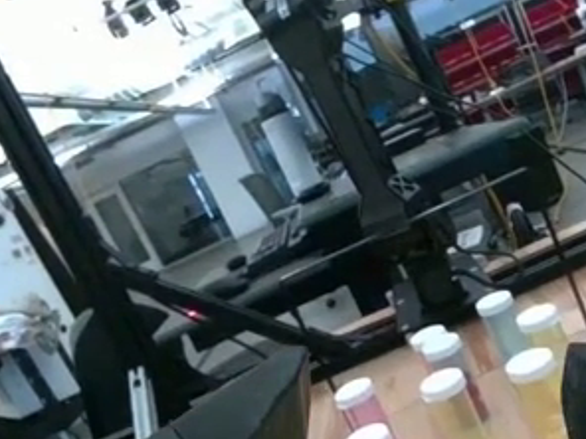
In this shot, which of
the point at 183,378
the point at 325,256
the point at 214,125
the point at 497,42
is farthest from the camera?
the point at 214,125

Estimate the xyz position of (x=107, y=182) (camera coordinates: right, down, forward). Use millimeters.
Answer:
(-1357, -264, 5089)

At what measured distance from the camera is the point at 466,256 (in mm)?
830

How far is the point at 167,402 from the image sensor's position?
83.7 centimetres

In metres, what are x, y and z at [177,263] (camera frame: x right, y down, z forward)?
(-0.848, 0.342, 5.006)

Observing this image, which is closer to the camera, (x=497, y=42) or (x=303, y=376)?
(x=303, y=376)

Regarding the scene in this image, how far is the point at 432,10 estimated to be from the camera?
454.6cm

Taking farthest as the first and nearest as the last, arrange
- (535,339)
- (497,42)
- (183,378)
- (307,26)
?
1. (497,42)
2. (183,378)
3. (307,26)
4. (535,339)

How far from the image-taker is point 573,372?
9.6cm

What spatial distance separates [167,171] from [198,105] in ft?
1.820

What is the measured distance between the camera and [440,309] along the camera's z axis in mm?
739

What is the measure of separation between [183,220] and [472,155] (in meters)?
4.043

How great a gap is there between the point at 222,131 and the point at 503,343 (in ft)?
15.642

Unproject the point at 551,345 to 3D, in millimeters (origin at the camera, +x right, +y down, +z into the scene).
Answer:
(161, 78, 380)

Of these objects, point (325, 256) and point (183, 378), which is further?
point (325, 256)

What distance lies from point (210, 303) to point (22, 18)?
182.71 inches

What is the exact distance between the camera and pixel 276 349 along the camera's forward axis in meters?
0.848

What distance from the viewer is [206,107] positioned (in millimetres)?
5103

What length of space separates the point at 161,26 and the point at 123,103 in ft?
2.157

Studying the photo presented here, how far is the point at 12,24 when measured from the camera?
4.862 m

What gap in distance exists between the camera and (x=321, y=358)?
2.639 ft

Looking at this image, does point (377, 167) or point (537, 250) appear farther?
point (537, 250)

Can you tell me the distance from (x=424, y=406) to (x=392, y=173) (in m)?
0.279
